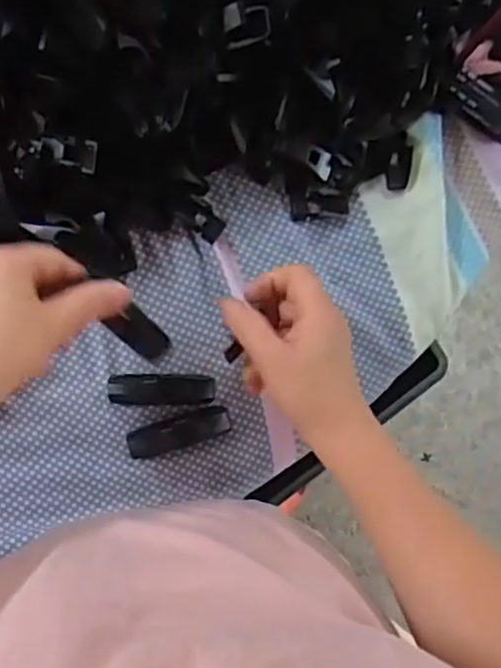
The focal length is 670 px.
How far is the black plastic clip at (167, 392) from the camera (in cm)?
45.6
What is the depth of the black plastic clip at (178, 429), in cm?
46.1
